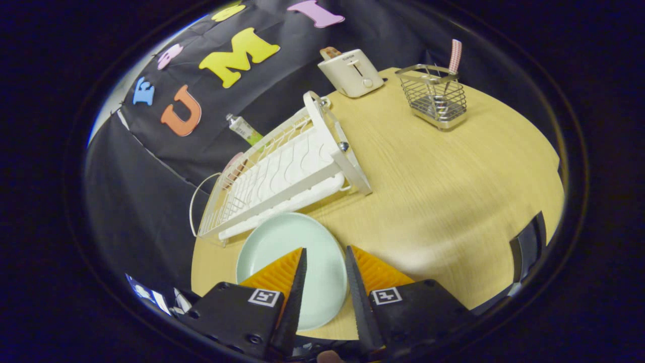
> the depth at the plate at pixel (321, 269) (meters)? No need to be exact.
Somewhere near 0.17 m.
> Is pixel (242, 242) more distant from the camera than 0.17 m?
yes
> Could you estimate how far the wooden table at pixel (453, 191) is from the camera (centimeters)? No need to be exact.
It's 14 cm away.
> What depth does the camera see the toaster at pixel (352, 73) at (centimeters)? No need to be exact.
Depth: 33 cm.
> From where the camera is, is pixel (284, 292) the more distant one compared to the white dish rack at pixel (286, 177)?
no
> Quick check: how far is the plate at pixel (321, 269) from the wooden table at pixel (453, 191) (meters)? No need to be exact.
About 0.18 m, straight-line.
